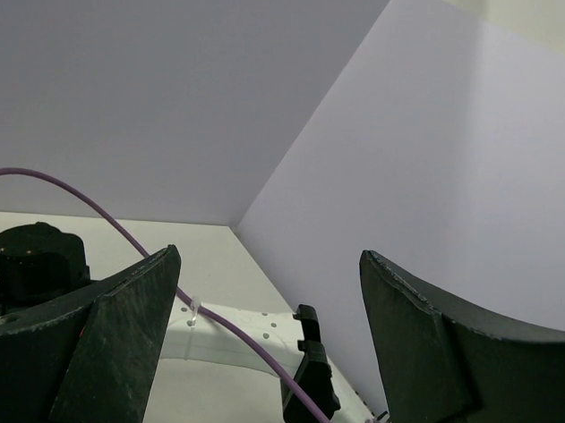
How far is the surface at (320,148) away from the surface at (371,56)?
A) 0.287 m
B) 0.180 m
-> A)
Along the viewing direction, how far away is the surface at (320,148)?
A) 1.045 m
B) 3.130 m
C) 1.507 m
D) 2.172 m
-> A)
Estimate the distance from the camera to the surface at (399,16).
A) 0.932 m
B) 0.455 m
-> A)
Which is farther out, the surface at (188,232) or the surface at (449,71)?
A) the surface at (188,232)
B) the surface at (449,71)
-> A)
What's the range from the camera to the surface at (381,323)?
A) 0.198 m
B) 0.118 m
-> B)
